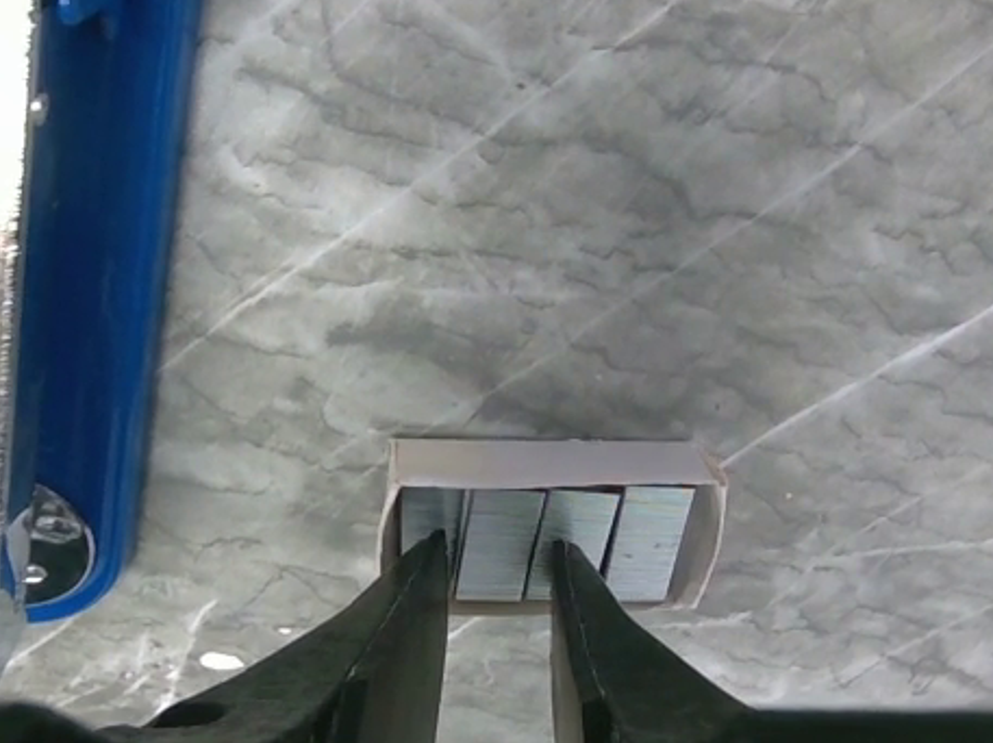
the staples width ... 1.2 cm.
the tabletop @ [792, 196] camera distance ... 13.1 cm.
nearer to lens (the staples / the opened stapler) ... The opened stapler.
